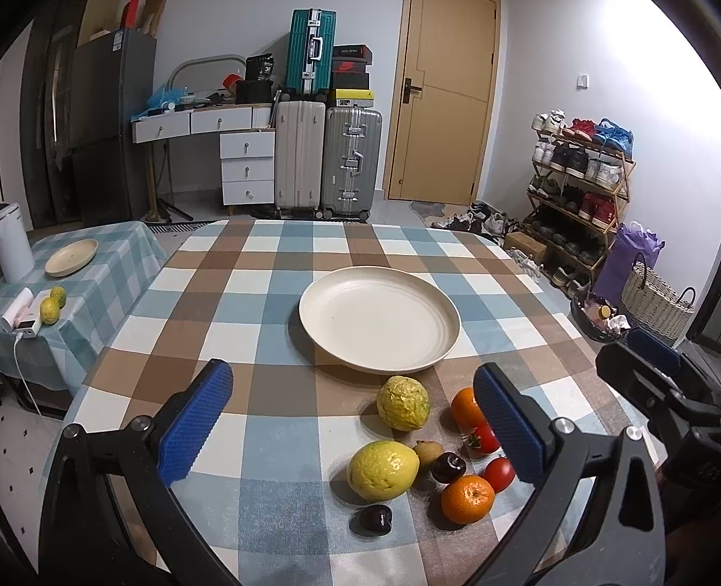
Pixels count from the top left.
When the spot at pixel (208,49) and the spot at pixel (521,192) are compared by distance to the camera, the closer is the spot at pixel (208,49).
Relative to the camera, the spot at pixel (128,135) sits at a depth of 1.31 m.
Relative to the camera, the spot at pixel (405,222) sits at a depth of 2.15 m.
Judging by eye, the spot at pixel (309,356) is 0.34 m from the camera.
The camera is separated from the spot at pixel (305,203) by 1.96 m.
